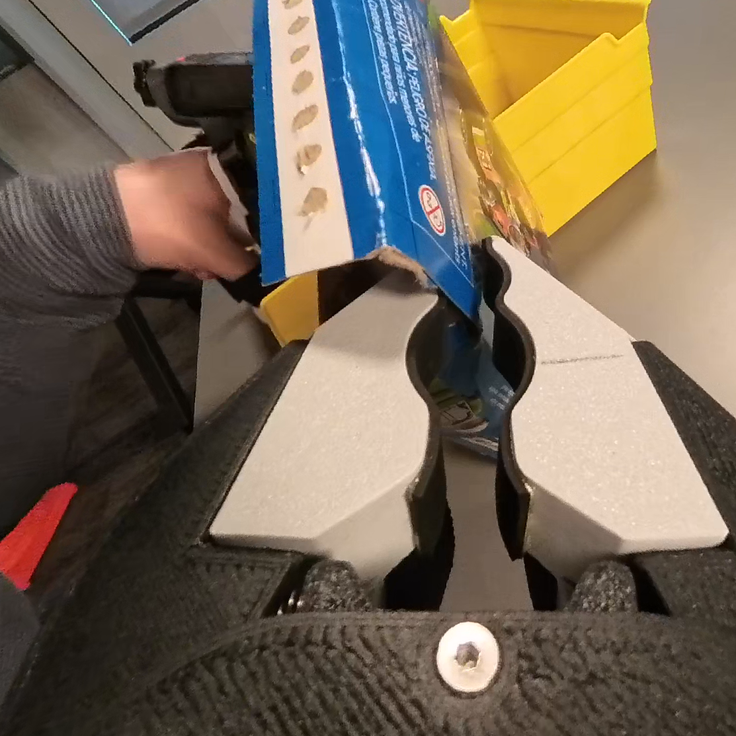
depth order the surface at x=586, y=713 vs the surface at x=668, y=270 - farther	surface at x=668, y=270
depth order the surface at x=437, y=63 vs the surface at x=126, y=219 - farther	surface at x=126, y=219
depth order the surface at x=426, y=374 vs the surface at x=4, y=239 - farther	surface at x=4, y=239
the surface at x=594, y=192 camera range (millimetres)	327
